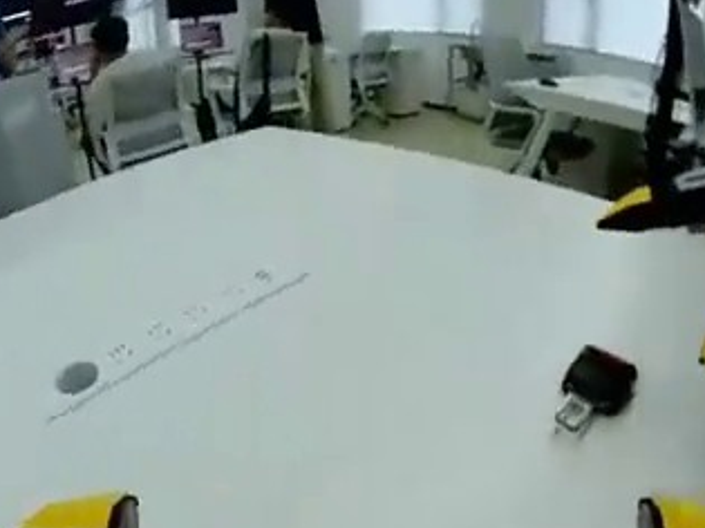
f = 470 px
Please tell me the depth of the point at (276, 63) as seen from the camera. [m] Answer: Estimated at 2.61 metres.
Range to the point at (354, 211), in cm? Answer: Its depth is about 64 centimetres.
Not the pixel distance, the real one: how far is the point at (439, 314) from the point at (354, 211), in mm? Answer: roughly 258 millimetres
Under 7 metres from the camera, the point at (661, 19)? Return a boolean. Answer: true
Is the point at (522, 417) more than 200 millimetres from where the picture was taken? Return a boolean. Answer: true
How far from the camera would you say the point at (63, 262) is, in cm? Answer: It's 55 centimetres away.
